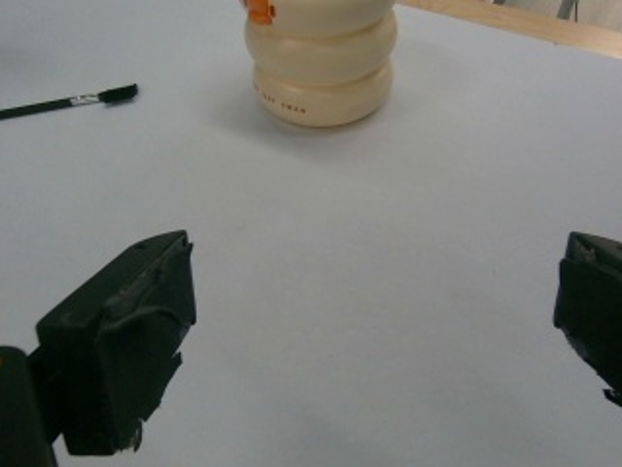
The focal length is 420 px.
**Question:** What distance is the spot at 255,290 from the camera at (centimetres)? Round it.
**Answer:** approx. 22 cm

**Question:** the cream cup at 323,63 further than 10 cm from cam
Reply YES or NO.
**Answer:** YES

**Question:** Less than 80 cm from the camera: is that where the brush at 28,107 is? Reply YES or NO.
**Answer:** YES

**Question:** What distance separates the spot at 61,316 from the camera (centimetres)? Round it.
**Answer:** approx. 7 cm

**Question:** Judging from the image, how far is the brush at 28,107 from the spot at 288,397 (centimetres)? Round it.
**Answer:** approx. 31 cm

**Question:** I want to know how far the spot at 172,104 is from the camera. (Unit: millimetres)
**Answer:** approx. 330 mm

